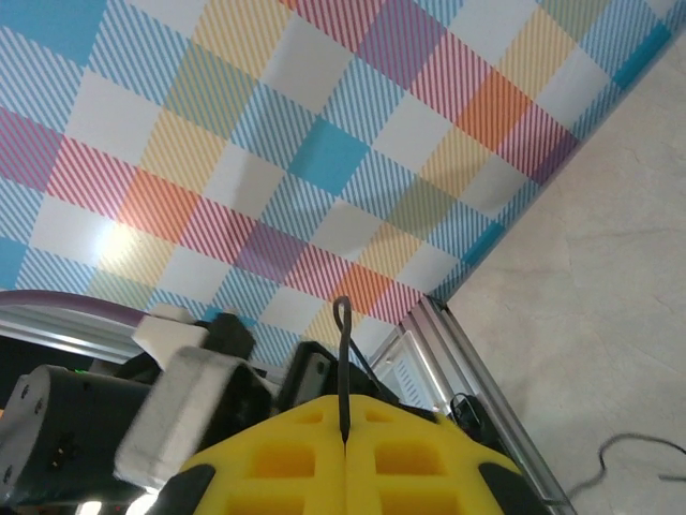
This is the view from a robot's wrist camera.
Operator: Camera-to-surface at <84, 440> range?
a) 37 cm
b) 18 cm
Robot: b
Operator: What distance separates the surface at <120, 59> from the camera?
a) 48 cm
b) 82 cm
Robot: a
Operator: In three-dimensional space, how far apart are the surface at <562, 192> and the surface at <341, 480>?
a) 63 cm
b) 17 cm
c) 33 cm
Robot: a
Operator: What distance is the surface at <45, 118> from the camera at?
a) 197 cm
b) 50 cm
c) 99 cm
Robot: b
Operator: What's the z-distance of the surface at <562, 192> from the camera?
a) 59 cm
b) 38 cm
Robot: a
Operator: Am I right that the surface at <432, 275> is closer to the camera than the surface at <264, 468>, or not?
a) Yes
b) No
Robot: b
